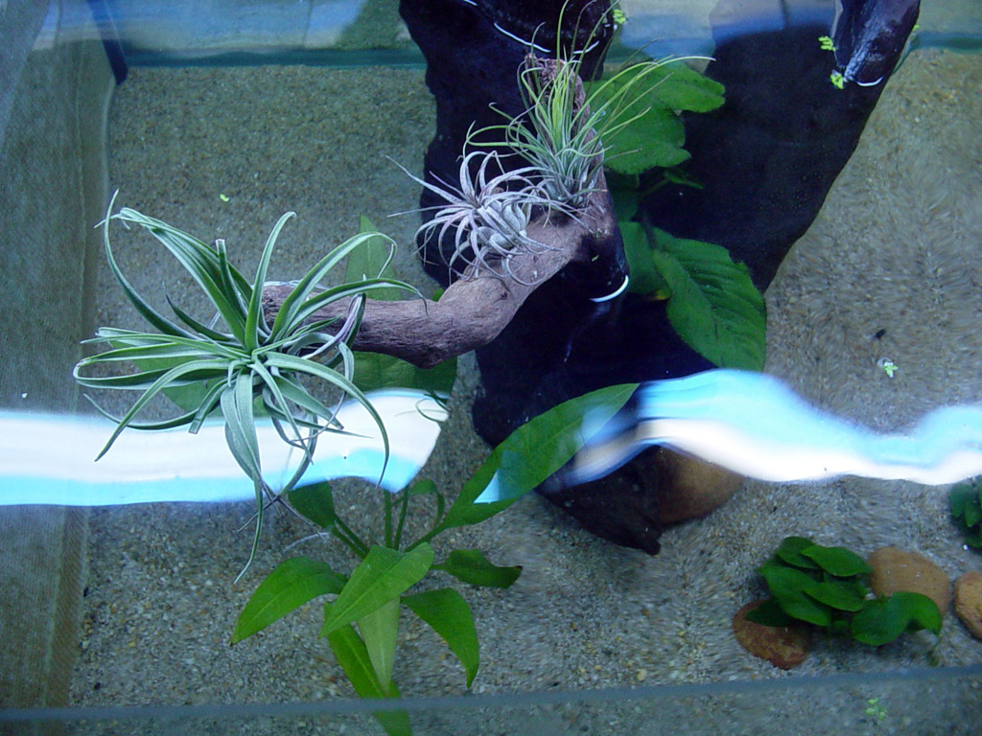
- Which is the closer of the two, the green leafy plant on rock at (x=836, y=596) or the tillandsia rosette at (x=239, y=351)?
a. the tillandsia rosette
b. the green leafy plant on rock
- a
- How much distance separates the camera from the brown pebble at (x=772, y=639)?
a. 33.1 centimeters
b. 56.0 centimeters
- b
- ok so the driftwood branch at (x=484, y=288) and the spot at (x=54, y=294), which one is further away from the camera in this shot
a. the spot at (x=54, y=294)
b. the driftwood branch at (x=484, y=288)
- a
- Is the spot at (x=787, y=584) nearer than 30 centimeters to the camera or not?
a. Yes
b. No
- b
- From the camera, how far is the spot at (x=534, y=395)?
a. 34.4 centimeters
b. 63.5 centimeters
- b
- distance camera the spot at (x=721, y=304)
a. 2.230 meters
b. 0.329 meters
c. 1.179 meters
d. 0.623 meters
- d
